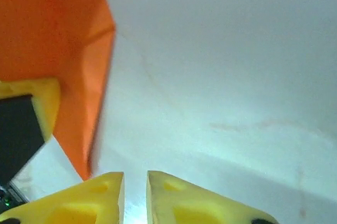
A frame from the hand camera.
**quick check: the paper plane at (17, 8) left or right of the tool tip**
Left, as far as I can tell.

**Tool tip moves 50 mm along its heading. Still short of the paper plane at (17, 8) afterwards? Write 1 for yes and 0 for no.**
1

